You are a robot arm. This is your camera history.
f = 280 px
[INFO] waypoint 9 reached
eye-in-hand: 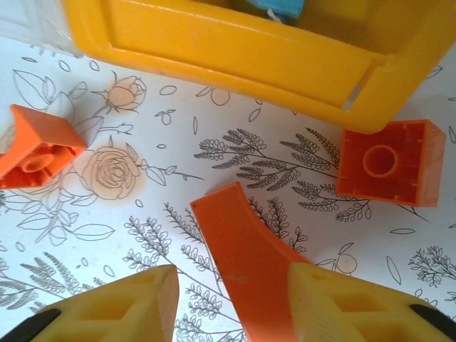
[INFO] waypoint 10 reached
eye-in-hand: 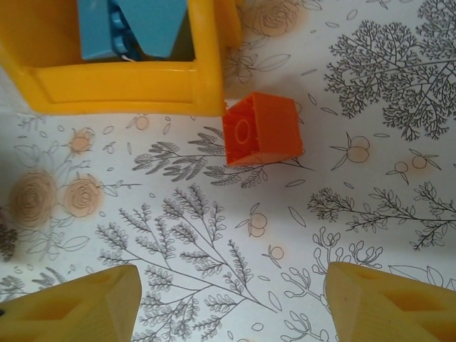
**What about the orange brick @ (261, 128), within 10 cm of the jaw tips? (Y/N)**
Y.

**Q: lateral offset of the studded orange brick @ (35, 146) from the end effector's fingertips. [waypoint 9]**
Left by 8 cm.

